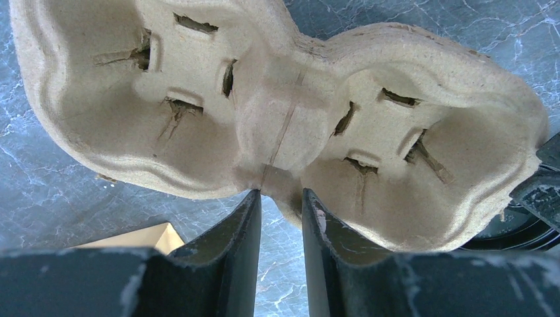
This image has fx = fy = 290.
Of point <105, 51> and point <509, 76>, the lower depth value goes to point <509, 76>.
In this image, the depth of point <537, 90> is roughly 178 millimetres.
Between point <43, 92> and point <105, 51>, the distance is 30 millimetres.
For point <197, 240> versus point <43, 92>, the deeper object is point <43, 92>.
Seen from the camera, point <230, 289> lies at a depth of 62 millimetres.
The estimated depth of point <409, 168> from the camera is 163 millimetres.
